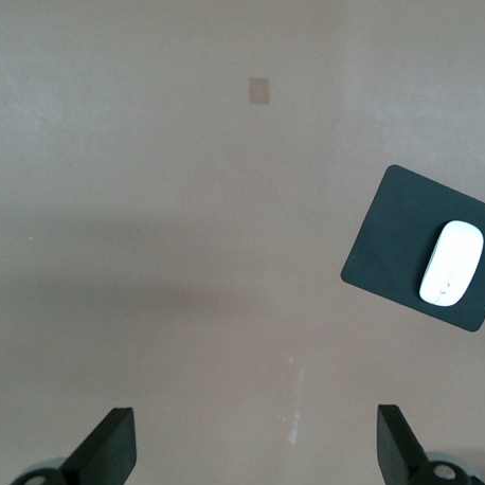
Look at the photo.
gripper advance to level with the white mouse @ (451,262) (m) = 0.35
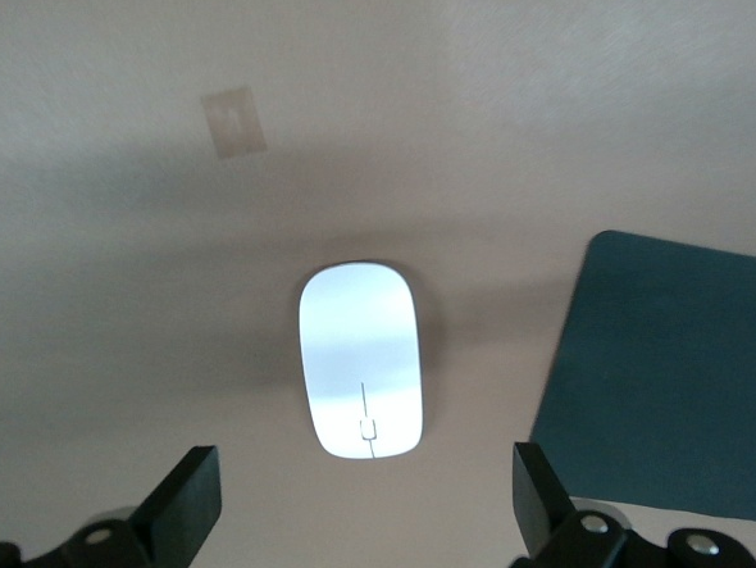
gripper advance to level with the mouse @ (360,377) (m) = 0.09
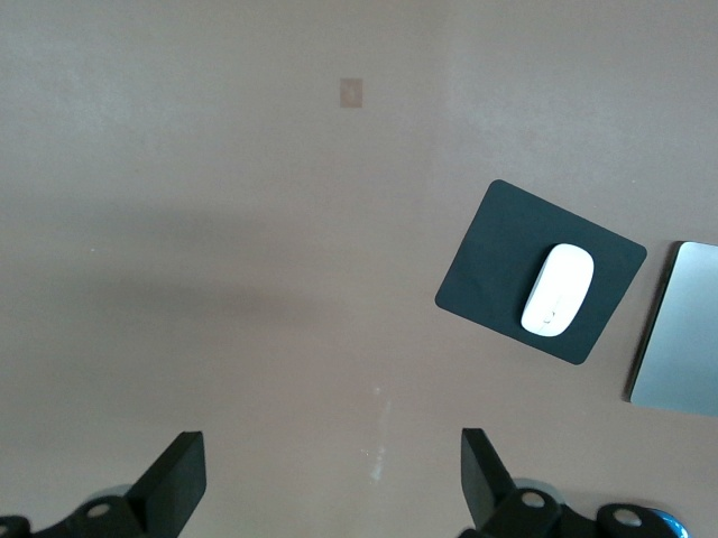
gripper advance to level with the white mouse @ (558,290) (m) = 0.33
